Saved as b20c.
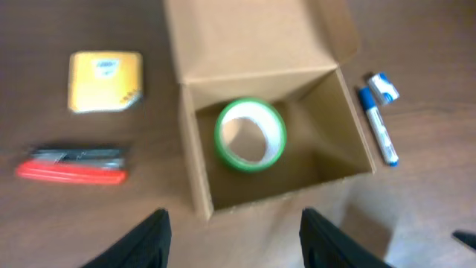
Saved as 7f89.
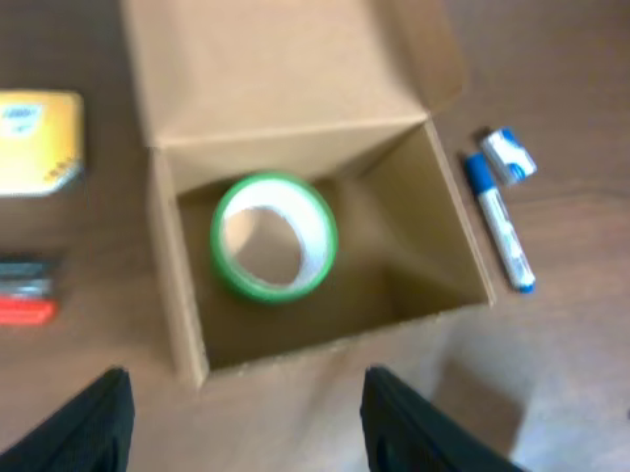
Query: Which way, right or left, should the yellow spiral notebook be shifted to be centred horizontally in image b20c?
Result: right
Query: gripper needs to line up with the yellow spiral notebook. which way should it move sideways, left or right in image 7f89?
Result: left
